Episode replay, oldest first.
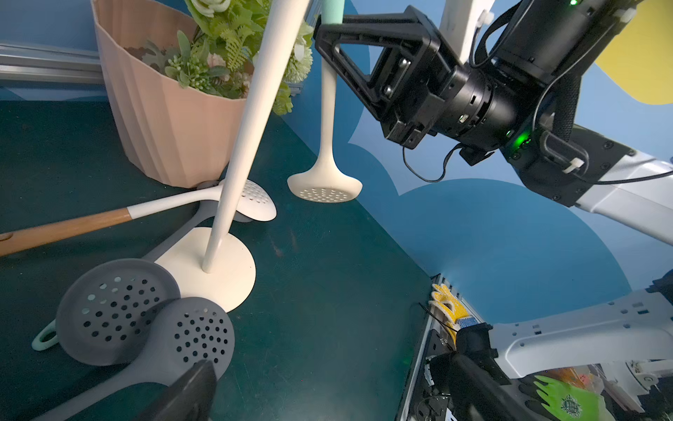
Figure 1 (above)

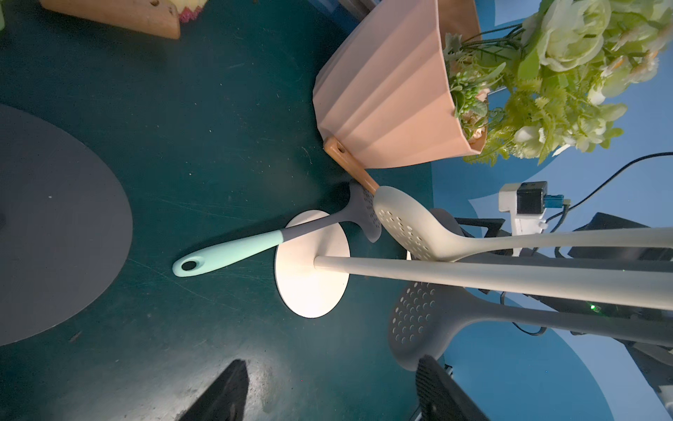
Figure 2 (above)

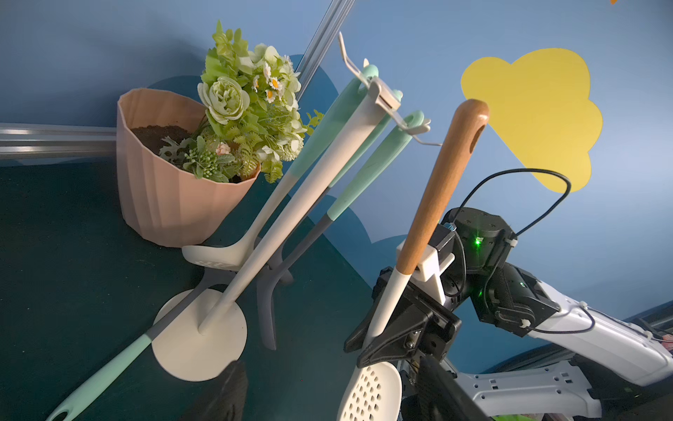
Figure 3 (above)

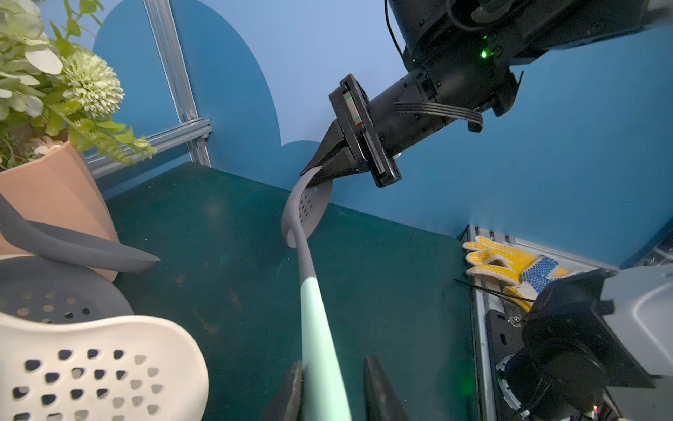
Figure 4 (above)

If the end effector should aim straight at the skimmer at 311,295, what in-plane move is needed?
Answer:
Left: 10 millimeters and up: 10 millimeters.
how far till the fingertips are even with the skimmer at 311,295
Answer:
Roughly 25 millimeters.
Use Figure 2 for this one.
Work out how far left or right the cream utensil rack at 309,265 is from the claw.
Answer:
Left: 31 millimeters.
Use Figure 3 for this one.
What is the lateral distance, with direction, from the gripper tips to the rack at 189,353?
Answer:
Left: 208 millimeters.
